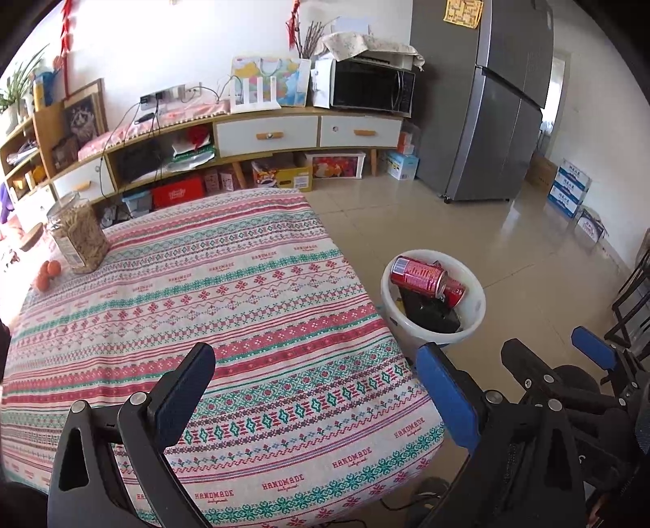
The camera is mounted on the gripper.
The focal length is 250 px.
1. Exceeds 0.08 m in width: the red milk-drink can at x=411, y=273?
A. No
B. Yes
A. No
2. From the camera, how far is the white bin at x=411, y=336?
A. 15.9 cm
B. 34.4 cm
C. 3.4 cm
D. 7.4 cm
B. 34.4 cm
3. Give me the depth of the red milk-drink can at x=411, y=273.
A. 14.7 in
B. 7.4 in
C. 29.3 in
A. 14.7 in
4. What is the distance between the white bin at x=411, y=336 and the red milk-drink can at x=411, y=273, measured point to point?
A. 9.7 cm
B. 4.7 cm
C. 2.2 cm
A. 9.7 cm
